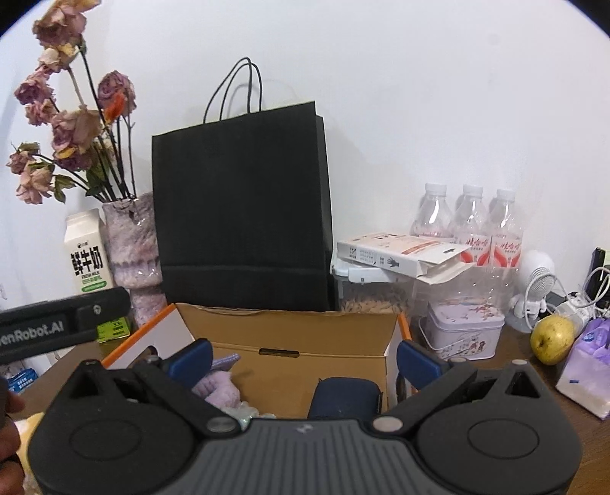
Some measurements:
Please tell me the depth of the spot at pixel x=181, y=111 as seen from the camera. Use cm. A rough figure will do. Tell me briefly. Approximately 41 cm.
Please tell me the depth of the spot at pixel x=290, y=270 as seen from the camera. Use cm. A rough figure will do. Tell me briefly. Approximately 35 cm.
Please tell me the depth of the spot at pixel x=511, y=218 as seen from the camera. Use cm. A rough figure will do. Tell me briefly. Approximately 35 cm.
